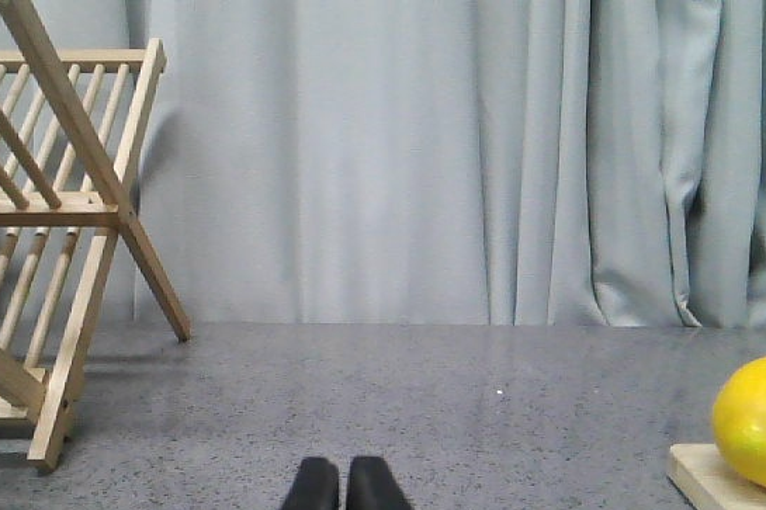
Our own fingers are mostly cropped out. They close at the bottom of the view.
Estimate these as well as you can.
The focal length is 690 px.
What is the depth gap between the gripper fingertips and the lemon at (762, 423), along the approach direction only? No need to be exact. About 7 in.
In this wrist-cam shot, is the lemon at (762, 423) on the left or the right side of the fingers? Right, as far as I can tell.
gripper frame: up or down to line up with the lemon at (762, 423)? It's down in the gripper's frame.
